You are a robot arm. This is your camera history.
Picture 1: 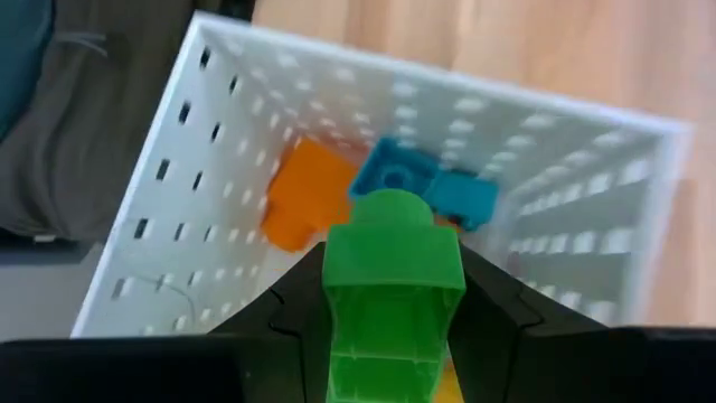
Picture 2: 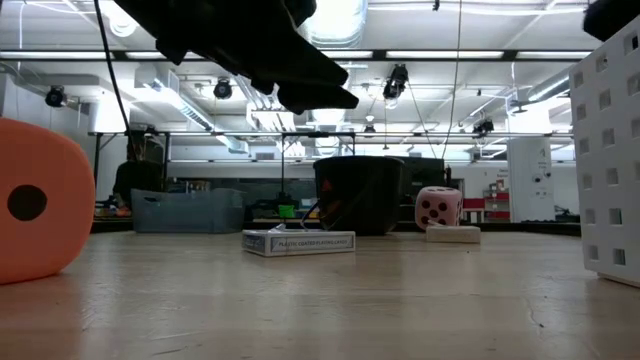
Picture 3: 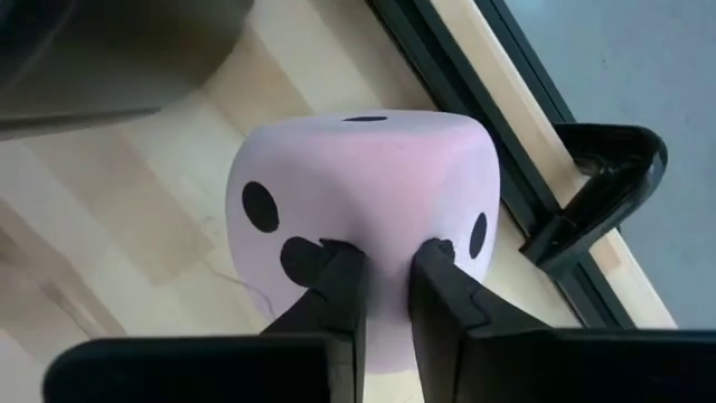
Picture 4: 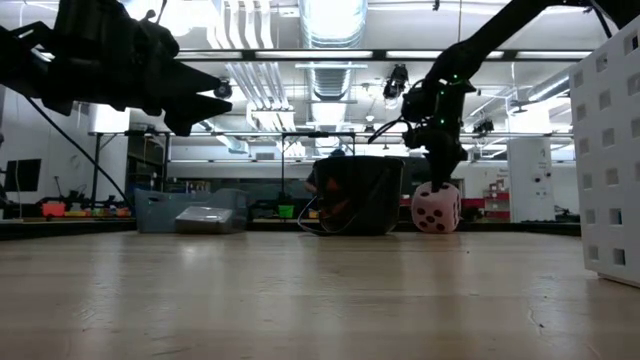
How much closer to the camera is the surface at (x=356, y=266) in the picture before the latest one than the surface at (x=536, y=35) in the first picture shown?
5.3 in
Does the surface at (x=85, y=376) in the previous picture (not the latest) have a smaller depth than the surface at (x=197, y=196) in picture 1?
Yes
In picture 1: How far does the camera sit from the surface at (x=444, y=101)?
4.4 in
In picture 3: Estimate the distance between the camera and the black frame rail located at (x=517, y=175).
6.5 in
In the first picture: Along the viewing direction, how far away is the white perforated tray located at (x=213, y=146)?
5.6 in
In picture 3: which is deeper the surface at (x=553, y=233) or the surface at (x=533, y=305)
The surface at (x=533, y=305)
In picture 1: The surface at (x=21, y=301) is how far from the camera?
34.3 in
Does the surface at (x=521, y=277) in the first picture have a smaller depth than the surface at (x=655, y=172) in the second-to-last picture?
No
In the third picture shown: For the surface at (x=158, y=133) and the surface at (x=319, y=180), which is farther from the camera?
The surface at (x=158, y=133)
